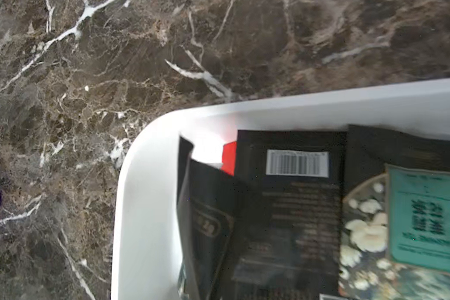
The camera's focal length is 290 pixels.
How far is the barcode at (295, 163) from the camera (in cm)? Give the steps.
Actual size ≈ 3.5 cm
Opposite edges: (266, 162), (328, 165)
Apparent size = √((328 − 266)² + (165 − 162)²) = 62 px
Depth = focal length × actual size / apparent size = 290 × 3.5 / 62 = 16.4 cm
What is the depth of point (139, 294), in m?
0.20
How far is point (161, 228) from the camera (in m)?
0.23
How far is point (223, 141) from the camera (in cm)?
21.2
